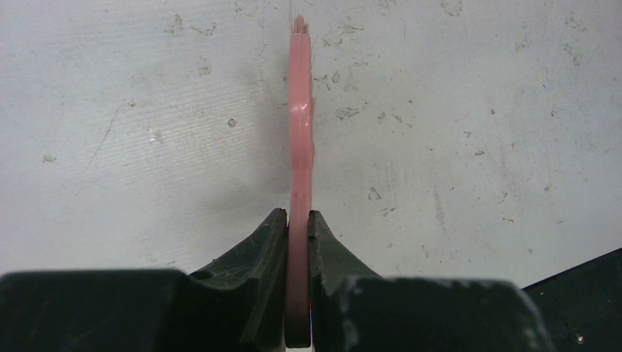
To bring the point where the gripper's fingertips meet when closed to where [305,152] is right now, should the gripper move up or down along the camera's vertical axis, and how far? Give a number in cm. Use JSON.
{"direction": "up", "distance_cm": 2.9}

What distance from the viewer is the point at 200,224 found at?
0.26 meters

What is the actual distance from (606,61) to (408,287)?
0.48 metres

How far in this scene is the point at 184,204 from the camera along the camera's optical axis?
0.26m

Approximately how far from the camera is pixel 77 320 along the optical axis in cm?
3.1

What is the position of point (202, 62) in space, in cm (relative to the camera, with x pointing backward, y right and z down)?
(-25.6, -8.7, -9.5)

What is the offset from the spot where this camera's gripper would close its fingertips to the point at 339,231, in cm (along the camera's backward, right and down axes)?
(-14.0, 3.2, 3.0)

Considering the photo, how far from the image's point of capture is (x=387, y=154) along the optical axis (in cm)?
29.7

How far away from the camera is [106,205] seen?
24.4cm

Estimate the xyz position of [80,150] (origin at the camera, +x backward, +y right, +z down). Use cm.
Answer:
(-23.8, -17.4, -2.2)

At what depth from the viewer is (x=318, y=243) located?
100mm

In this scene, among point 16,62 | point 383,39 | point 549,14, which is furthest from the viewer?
point 549,14

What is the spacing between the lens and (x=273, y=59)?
0.881ft

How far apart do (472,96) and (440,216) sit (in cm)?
12.5

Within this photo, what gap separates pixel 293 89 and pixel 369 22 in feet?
0.60

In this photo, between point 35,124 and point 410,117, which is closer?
point 35,124

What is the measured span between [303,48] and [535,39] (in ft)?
1.01

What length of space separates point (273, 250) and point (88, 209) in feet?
0.71

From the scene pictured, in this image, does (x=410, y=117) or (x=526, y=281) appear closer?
(x=410, y=117)

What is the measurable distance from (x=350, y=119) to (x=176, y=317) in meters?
0.26

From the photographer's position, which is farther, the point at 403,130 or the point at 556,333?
the point at 556,333

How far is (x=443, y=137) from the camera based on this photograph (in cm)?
31.0

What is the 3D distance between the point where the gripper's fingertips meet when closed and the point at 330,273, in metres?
0.07

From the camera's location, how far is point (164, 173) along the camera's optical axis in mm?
253

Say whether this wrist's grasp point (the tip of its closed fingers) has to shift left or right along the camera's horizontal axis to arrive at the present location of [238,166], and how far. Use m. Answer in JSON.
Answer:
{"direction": "left", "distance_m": 0.054}

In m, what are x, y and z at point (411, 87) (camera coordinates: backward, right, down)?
(-0.300, 0.097, -0.087)

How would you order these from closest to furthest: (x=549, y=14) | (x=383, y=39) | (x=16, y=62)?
(x=16, y=62) < (x=383, y=39) < (x=549, y=14)
